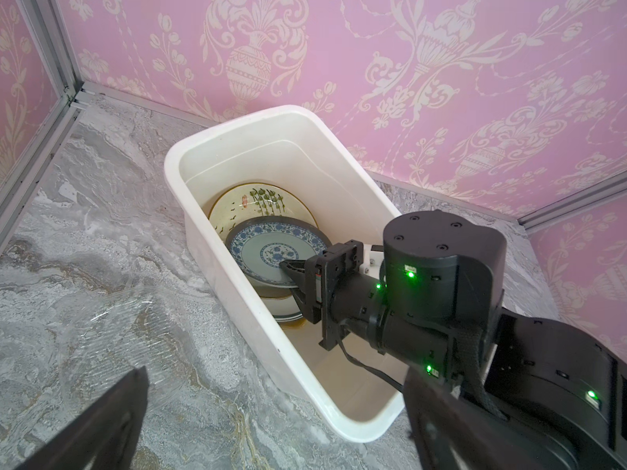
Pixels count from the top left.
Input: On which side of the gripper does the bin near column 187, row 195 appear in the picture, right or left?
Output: left
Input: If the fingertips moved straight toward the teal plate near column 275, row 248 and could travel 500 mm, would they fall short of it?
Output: no
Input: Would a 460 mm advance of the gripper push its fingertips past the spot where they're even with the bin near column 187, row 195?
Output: yes
